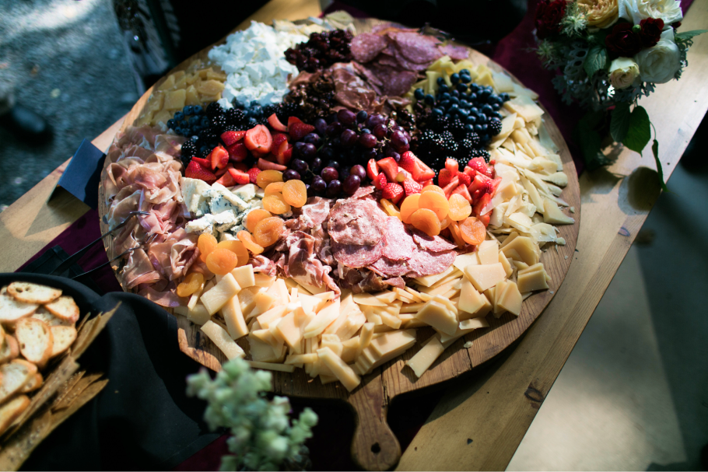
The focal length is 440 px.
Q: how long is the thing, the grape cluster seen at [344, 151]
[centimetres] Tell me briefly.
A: My estimate is 20 cm.
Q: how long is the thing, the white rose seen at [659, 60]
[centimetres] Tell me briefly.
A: My estimate is 9 cm.
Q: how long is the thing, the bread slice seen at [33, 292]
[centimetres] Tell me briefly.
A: My estimate is 6 cm.
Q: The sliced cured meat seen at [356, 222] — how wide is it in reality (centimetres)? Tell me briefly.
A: The sliced cured meat seen at [356, 222]: about 8 cm.
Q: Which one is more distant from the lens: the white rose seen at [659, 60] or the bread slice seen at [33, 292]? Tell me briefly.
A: The white rose is farther.
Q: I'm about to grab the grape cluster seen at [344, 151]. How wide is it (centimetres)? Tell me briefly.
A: I'd estimate 12 cm.
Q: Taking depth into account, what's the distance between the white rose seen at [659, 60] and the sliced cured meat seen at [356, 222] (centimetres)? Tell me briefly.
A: My estimate is 53 cm.
